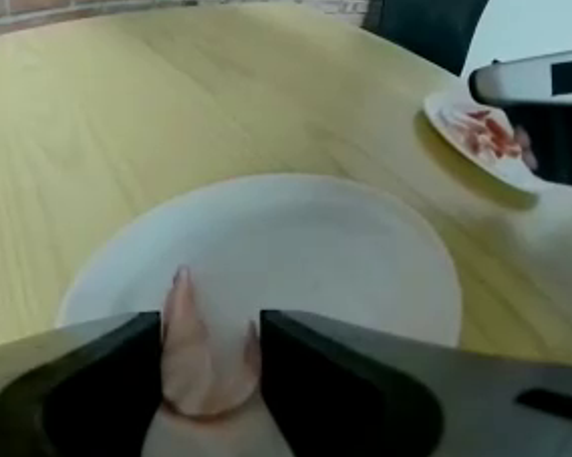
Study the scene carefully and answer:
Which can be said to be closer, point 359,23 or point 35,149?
point 35,149

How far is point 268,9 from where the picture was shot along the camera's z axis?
444mm

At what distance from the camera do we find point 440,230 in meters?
0.19

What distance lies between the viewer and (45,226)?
12.0 cm

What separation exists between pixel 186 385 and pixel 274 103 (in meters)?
0.21

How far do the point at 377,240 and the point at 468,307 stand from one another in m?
0.06

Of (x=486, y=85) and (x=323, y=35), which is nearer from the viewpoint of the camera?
(x=486, y=85)

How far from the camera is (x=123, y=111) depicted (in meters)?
0.19

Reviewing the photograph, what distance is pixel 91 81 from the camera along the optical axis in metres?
0.20

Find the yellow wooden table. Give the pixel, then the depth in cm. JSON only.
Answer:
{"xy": [63, 147], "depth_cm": 15.1}

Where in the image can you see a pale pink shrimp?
[188, 321]

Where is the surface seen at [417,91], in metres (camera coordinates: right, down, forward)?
(0.163, -0.154, 0.335)

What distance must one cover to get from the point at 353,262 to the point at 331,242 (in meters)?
0.01

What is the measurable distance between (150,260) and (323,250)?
0.270 ft

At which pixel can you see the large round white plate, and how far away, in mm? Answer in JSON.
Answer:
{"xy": [365, 246], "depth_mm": 161}

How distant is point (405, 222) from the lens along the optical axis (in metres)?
0.17

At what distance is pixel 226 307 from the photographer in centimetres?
12.7

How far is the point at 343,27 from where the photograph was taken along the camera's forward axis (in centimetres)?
45.9

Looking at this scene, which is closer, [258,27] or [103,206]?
[103,206]

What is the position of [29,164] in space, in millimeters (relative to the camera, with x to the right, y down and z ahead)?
(-151, -32, 136)
